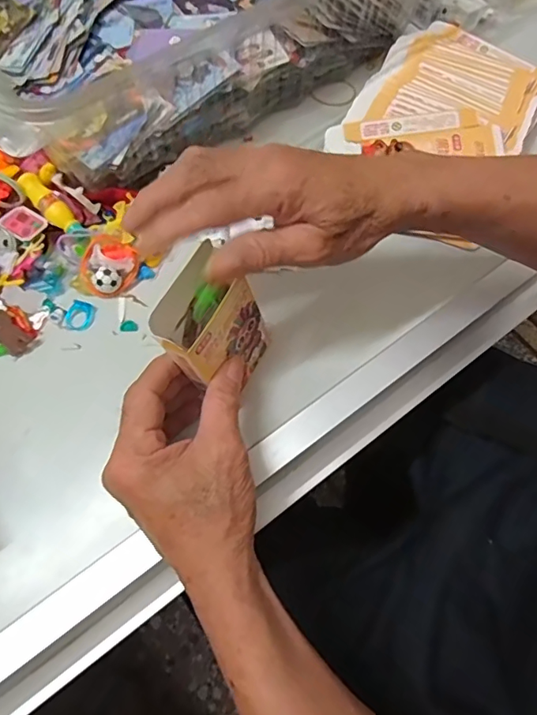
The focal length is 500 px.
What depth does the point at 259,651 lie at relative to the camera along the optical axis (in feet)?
0.896

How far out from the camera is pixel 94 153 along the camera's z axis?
0.403 m

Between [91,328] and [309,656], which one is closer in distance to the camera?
[309,656]

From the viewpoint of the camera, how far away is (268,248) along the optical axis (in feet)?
0.896

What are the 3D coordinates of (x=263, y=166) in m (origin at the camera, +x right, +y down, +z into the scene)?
(-0.002, -0.103, 0.261)

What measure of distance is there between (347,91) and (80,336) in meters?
0.357

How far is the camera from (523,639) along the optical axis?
0.373 metres

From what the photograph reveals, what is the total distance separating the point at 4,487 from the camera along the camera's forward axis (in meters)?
0.361

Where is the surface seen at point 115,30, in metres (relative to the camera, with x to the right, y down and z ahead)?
(-0.140, -0.303, 0.449)

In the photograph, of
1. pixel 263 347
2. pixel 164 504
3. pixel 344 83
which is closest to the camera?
pixel 164 504

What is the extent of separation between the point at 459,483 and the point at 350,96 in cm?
41.0

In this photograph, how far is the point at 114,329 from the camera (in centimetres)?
40.1

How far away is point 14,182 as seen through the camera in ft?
1.339

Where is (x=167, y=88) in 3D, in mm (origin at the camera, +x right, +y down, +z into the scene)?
(-84, -226, 409)

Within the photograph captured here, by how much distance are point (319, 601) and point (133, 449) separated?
0.906 ft

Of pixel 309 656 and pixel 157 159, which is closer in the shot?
pixel 309 656

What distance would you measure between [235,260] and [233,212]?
0.084 ft

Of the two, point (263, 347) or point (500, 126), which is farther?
point (500, 126)

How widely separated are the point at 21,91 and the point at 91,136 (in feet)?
0.327

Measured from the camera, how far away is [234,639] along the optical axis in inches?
10.80

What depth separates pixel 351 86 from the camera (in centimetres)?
49.9

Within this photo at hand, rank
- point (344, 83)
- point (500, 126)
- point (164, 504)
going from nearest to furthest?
1. point (164, 504)
2. point (500, 126)
3. point (344, 83)

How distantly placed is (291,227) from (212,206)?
44 mm
